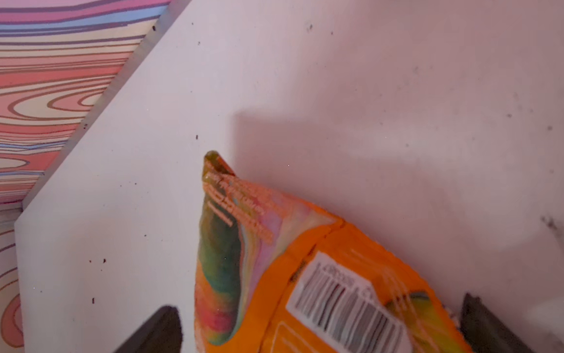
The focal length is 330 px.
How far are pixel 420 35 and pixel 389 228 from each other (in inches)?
2.41

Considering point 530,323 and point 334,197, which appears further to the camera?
point 334,197

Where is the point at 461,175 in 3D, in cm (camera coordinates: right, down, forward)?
(5.4, 0.0, 9.3)

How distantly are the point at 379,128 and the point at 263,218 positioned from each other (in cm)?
4.9

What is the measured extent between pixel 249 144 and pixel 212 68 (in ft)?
0.164

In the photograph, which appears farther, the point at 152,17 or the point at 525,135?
the point at 152,17

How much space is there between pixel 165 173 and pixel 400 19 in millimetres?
179

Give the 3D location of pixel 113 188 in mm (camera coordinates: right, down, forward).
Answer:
(-143, 7, 303)

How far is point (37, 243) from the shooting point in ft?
1.781

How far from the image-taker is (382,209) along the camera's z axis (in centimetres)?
11.4

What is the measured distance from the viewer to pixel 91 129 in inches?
13.08

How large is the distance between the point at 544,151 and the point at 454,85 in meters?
0.029

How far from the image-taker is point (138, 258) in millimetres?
273

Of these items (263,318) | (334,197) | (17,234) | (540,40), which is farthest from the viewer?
(17,234)

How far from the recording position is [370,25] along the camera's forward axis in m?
0.109

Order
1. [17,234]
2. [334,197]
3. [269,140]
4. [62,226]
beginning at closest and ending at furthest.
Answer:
[334,197]
[269,140]
[62,226]
[17,234]

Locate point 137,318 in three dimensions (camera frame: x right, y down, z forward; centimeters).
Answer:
(-11.0, 10.1, 28.3)

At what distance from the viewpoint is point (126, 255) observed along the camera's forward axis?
0.289m

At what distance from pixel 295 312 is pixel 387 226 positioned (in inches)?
1.63

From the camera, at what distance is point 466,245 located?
9.5 cm

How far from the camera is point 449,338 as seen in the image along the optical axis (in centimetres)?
8.0

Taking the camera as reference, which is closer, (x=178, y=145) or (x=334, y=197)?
(x=334, y=197)

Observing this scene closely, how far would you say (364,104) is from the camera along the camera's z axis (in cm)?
11.4
